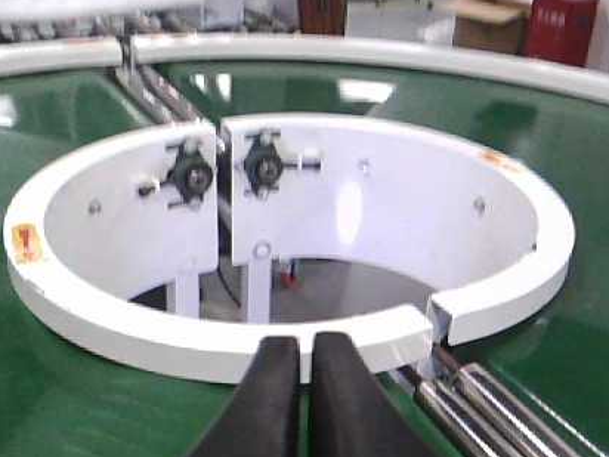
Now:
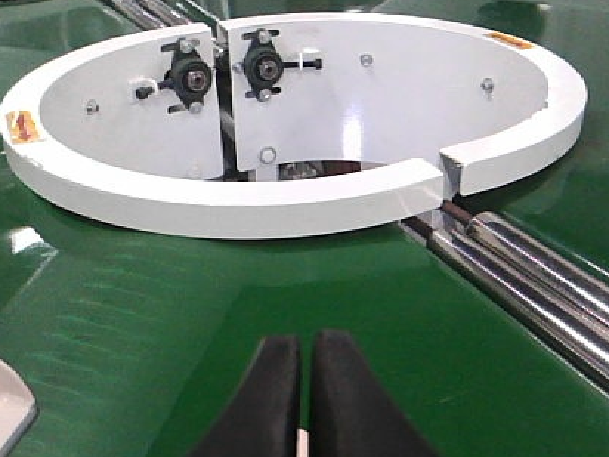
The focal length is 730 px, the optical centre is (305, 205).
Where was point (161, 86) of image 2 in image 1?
[163, 184]
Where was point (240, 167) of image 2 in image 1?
[234, 261]
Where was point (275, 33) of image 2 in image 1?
[277, 135]
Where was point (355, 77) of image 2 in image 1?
[352, 180]
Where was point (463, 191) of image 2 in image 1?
[451, 340]
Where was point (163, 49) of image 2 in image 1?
[167, 149]
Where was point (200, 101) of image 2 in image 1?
[199, 198]
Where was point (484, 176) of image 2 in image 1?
[472, 328]
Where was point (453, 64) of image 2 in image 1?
[447, 178]
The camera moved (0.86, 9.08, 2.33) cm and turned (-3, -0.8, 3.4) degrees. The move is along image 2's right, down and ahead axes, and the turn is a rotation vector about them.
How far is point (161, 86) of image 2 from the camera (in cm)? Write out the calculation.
Match in image 1: (163, 184)
Lens distortion: small
Without the rotation = (163, 184) rotated by (3, 0.8, -3.4) degrees = (171, 154)
Parallax in y = 154 - 86 = 68 px
Pixels from centre = 154 - 205 = -51 px
Depth = (focal length × move down - pixels from centre × move ahead) / parallax = (730 × 9.08 - (-51) × 2.33) / 68 = (6628.4 - (-118.83)) / 68 = 6747.23 / 68 = 99.2 cm
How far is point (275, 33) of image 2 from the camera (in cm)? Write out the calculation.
Match in image 1: (277, 135)
Lens distortion: small
Without the rotation = (277, 135) rotated by (3, 0.8, -3.4) degrees = (282, 98)
Parallax in y = 98 - 33 = 65 px
Pixels from centre = 98 - 205 = -107 px
Depth = (focal length × move down - pixels from centre × move ahead) / parallax = (730 × 9.08 - (-107) × 2.33) / 65 = (6628.4 - (-249.31)) / 65 = 6877.71 / 65 = 105.8 cm
